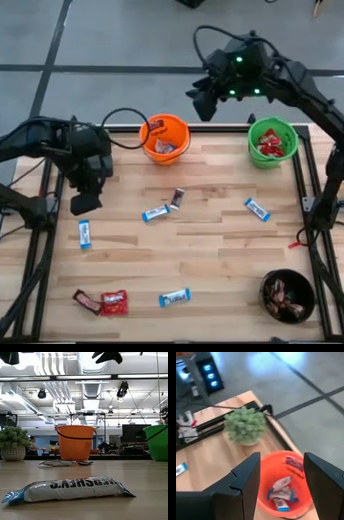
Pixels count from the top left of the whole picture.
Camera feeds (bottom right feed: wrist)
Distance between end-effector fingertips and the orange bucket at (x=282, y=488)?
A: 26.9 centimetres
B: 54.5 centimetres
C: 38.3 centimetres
C
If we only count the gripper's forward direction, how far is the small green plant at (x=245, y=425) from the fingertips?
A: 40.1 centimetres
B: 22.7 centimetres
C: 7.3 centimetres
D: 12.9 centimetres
A
